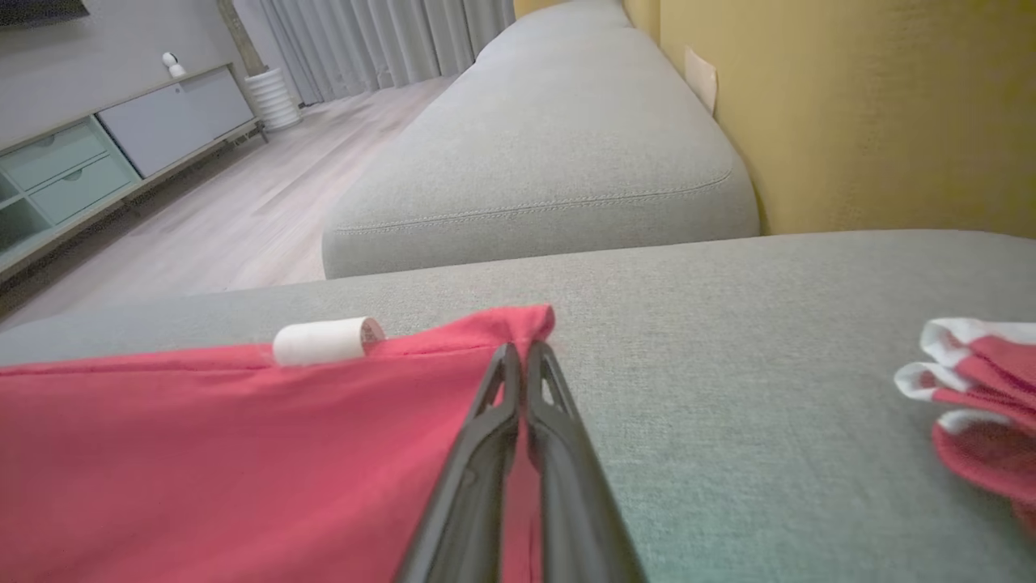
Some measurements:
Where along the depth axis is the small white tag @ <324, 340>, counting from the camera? 10.4 centimetres
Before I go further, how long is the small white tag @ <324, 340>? 2.9 centimetres
